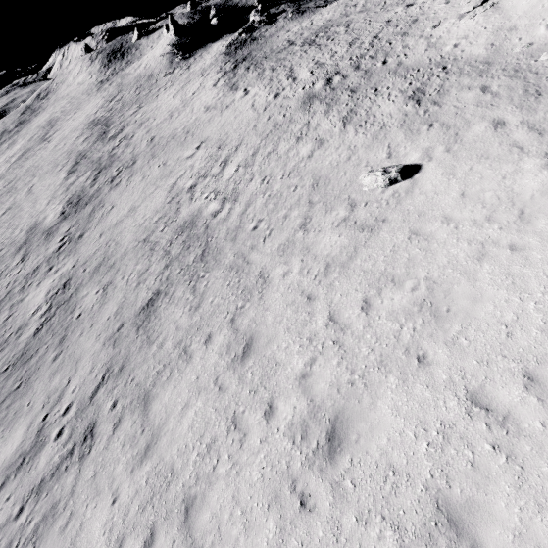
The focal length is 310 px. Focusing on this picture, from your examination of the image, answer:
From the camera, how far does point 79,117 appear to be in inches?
1959

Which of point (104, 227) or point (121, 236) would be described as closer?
point (121, 236)

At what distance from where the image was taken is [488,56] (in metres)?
15.7

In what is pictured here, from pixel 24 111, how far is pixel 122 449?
95.4 m

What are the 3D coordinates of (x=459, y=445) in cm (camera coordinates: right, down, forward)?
(359, 333, 625)

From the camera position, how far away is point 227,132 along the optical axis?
24.7 metres

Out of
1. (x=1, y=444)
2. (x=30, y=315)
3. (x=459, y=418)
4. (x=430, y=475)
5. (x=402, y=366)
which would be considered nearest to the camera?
(x=430, y=475)

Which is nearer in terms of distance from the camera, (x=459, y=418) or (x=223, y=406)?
(x=459, y=418)

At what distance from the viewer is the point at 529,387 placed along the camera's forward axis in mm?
6373

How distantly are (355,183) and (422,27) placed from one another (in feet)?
51.8

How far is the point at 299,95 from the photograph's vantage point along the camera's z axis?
921 inches

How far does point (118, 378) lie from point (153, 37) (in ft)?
279

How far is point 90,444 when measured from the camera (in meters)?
10.7

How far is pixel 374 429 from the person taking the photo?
23.4ft

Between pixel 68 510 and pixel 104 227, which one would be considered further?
pixel 104 227

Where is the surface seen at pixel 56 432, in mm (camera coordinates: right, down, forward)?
(-8137, 5915, 11612)

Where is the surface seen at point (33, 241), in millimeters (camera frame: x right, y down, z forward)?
(-19367, -2623, 24729)

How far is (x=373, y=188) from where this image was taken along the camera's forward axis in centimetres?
1355

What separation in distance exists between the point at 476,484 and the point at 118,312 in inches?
597

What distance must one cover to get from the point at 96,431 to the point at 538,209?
15.8 metres

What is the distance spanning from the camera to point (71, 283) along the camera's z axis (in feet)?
61.7

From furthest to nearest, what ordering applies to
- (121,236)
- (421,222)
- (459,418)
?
(121,236) > (421,222) > (459,418)

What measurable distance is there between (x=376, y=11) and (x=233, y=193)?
1022 inches
